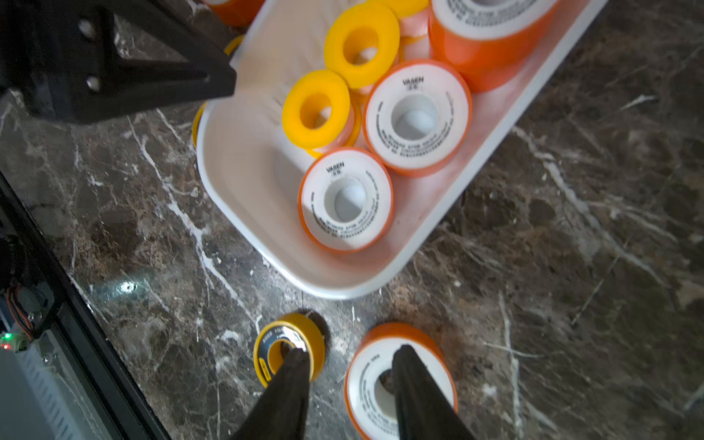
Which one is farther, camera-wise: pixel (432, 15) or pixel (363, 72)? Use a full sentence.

Between pixel (432, 15) and pixel (363, 72), the object deeper in the scene is pixel (363, 72).

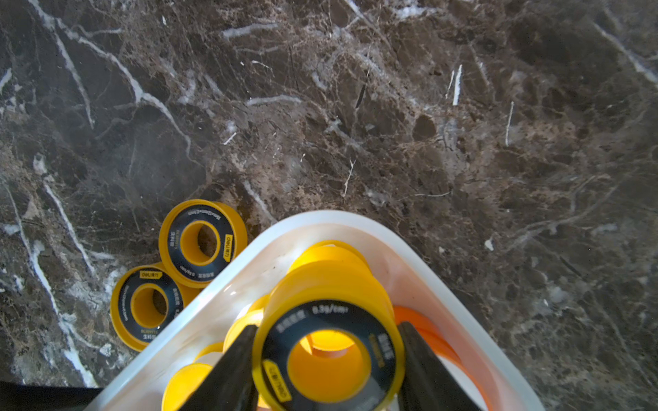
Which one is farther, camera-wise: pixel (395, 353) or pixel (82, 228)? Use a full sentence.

Between pixel (395, 353) and pixel (82, 228), the object deeper in the scene is pixel (82, 228).

